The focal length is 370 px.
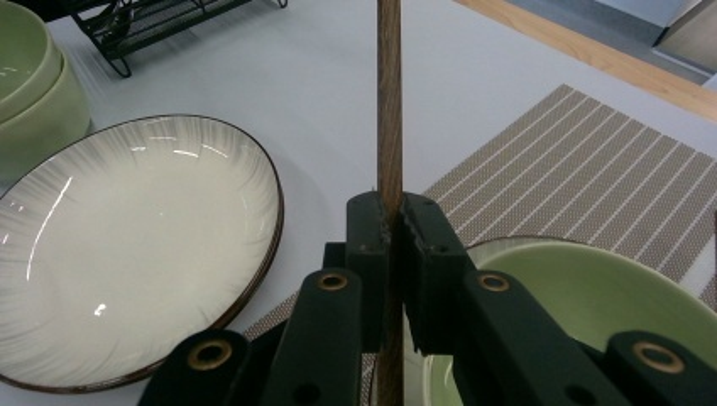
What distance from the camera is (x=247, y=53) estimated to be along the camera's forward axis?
14.90 inches

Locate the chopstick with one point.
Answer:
[389,93]

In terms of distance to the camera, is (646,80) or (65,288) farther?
(646,80)

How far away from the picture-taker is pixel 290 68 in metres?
0.361

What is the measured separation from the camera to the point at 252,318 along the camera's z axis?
21.8cm

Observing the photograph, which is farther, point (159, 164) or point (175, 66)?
point (175, 66)

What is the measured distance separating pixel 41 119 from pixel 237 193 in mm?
143

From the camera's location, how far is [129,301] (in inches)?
8.49

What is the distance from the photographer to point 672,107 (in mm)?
312

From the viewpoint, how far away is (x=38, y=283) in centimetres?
21.9

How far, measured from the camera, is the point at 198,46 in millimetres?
389

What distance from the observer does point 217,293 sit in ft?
0.695

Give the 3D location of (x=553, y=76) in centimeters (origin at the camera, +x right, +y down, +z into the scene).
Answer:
(18.3, -11.6, 34.1)

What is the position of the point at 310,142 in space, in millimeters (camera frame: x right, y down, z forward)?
(-38, -48, 301)

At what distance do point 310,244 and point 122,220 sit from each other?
0.423 ft

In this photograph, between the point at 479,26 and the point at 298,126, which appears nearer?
the point at 298,126

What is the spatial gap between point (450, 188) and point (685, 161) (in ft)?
0.599

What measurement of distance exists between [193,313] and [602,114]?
13.64 inches
